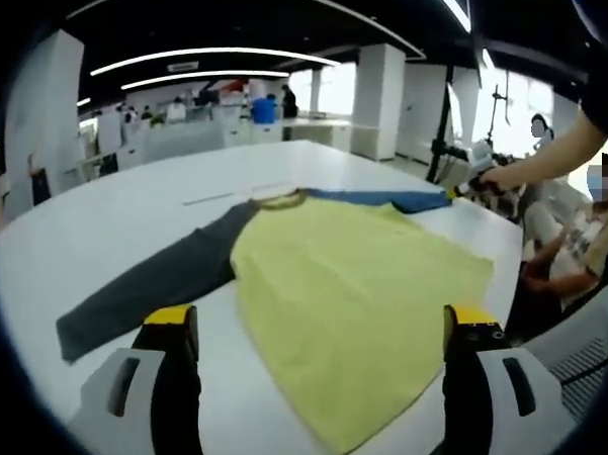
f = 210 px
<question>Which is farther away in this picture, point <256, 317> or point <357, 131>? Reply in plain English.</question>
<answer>Point <357, 131> is more distant.</answer>
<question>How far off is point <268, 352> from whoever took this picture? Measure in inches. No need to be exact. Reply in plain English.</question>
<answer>Somewhere near 7 in.</answer>
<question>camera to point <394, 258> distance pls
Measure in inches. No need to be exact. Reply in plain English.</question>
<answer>It's about 12 in away.</answer>
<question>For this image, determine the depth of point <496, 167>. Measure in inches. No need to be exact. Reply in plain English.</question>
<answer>I'd estimate 13 in.</answer>
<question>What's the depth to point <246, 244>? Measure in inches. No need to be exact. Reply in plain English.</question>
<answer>It's about 13 in away.</answer>
